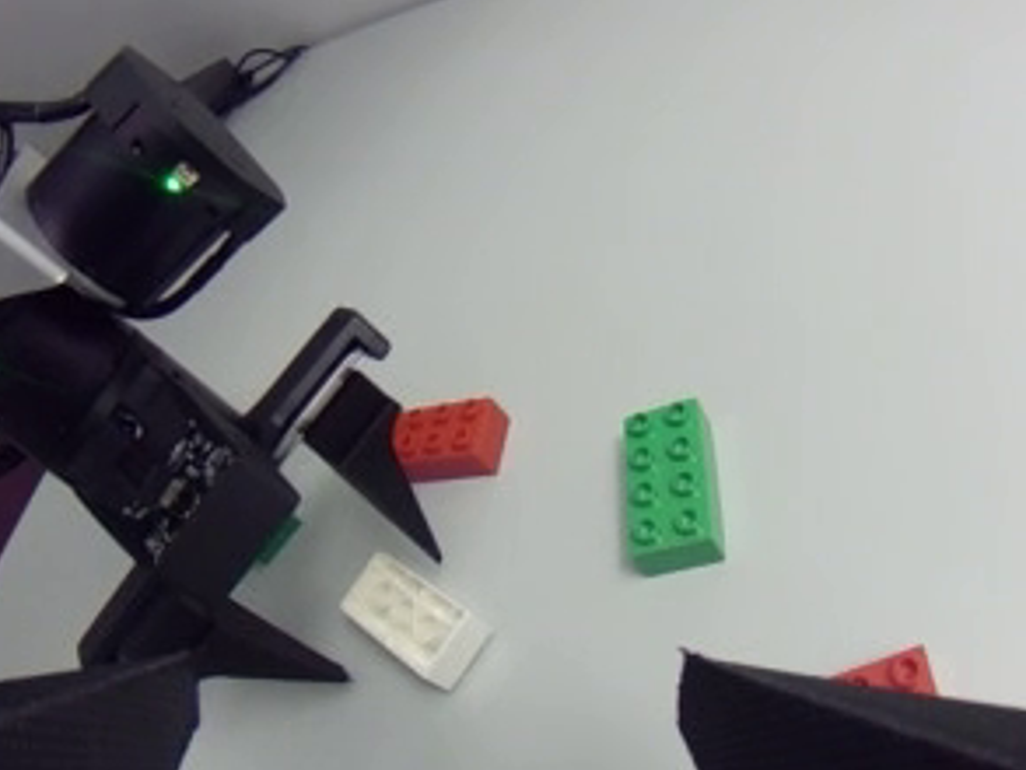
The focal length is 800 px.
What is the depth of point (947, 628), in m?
0.22
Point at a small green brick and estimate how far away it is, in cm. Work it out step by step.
Position in the image: (670, 491)
Opposite edges: (626, 492), (716, 481)
Span in the image = sqrt((716 - 626)**2 + (492 - 481)**2) = 91 px
Actual span ~ 3.4 cm
Depth = focal length * actual span / span in the image = 800 * 3.4 / 91 = 29.9 cm
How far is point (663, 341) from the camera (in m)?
0.35
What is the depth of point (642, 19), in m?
0.52
